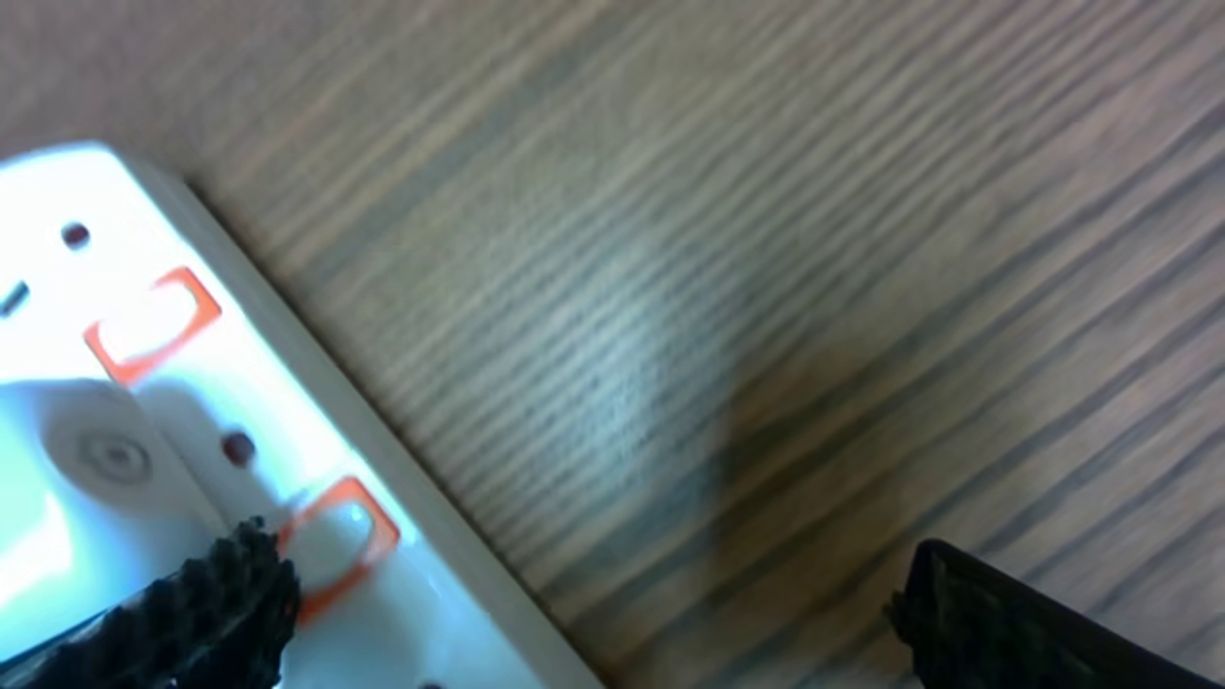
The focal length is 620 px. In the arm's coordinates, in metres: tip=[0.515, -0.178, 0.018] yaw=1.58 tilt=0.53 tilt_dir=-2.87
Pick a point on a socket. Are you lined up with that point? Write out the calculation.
Socket: pixel (115, 441)
Where the gripper would land: (626, 534)
Offset right in the picture ≈ -0.069 m
Offset up in the picture ≈ 0.020 m
Picture right, in the arm's axes = (cos(yaw), sin(yaw)) = (cos(1.58), sin(1.58)) = (-0.009, 1.000)
Picture up, in the arm's axes = (-sin(yaw), cos(yaw)) = (-1.000, -0.009)
Move = offset right * picture right + offset up * picture up = -0.069 * (-0.009, 1.000) + 0.020 * (-1.000, -0.009) = (-0.019, -0.069) m
New position = tip + move = (0.515, -0.178) + (-0.019, -0.069) = (0.496, -0.247) m
Length of the move = sqrt((-0.019)^2 + (-0.069)^2) = 0.072 m
Lined up (within 0.02 m)? 0.072 >= 0.02, so no
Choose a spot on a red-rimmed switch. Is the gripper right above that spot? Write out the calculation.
Red-rimmed switch: pixel (337, 536)
Where the gripper would land: (626, 534)
Offset right in the picture ≈ -0.047 m
Offset up in the picture ≈ 0.002 m
Picture right, in the arm's axes = (cos(yaw), sin(yaw)) = (cos(1.58), sin(1.58)) = (-0.009, 1.000)
Picture up, in the arm's axes = (-sin(yaw), cos(yaw)) = (-1.000, -0.009)
Move = offset right * picture right + offset up * picture up = -0.047 * (-0.009, 1.000) + 0.002 * (-1.000, -0.009) = (-0.002, -0.047) m
New position = tip + move = (0.515, -0.178) + (-0.002, -0.047) = (0.513, -0.225) m
Length of the move = sqrt((-0.002)^2 + (-0.047)^2) = 0.047 m
Lined up (within 0.02 m)? 0.047 >= 0.02, so no
